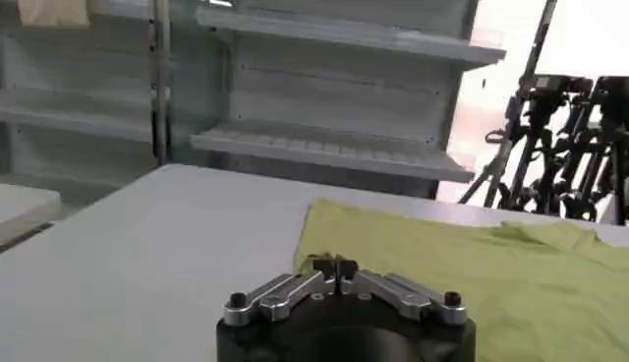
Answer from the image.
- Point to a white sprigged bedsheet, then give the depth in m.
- I'd need a view that shows the white sprigged bedsheet, and this one doesn't.
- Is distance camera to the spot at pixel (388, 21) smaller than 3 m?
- Yep
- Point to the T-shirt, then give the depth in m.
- (472, 266), 0.4 m
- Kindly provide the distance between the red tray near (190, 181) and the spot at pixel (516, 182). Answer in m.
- I can't tell, because I don't see any red tray.
